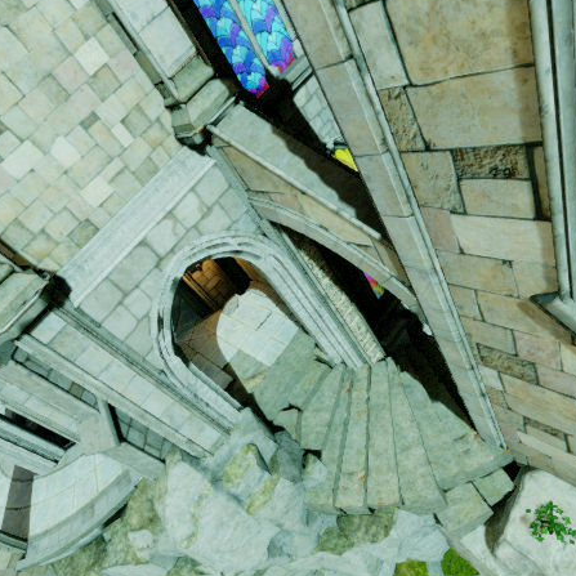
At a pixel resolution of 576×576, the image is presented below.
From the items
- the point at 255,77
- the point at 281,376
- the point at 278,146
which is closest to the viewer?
the point at 278,146

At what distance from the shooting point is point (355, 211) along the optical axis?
6005 millimetres

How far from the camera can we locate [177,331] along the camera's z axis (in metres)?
15.0

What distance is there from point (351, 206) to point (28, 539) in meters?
13.6

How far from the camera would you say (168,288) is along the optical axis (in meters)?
7.09

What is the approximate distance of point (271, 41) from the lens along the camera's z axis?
11.2 m

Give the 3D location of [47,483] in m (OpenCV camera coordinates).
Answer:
(-8.06, 6.57, 12.87)

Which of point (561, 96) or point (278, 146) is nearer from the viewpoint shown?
point (561, 96)

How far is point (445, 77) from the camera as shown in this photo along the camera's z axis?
3518 millimetres

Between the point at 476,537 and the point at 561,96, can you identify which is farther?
the point at 476,537

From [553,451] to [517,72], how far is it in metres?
7.03

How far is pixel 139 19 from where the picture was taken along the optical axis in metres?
5.95

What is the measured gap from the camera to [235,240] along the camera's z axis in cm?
771

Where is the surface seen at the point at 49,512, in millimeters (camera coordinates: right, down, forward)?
(-7410, 6981, 11874)

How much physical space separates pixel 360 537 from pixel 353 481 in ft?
3.99

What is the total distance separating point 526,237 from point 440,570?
37.5 ft

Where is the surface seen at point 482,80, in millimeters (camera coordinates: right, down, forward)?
(1455, -1531, 3341)

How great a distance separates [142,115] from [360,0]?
14.0 feet

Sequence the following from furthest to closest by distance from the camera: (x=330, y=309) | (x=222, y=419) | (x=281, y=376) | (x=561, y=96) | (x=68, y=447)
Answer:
(x=68, y=447) → (x=281, y=376) → (x=330, y=309) → (x=222, y=419) → (x=561, y=96)

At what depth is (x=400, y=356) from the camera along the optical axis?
1119 centimetres

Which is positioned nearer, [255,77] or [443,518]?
[443,518]

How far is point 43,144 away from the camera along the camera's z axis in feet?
19.4

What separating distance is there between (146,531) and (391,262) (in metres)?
9.15
